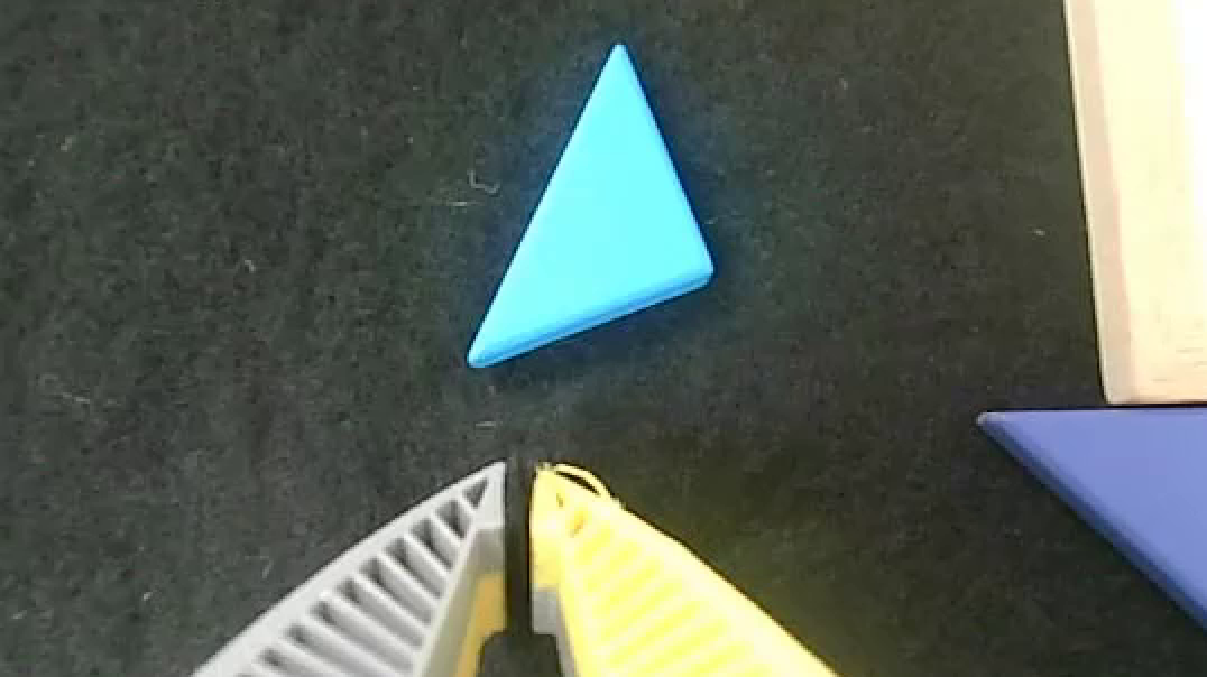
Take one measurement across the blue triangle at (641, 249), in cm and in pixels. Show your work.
Real size: about 2.4 cm
Endpoints: (539, 201), (707, 281)
Size in the image = sqrt((707 - 539)^2 + (281 - 201)^2) = 186 px
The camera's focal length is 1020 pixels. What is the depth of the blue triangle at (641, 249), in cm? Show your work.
Depth = focal length * real size / size in the image = 1020 * 2.4 / 186 = 13.2 cm
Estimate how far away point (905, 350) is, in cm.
13.5
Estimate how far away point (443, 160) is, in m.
0.142
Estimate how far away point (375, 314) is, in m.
0.140
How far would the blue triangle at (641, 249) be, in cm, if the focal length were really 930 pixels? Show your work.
Depth = focal length * real size / size in the image = 930 * 2.4 / 186 = 12.0 cm
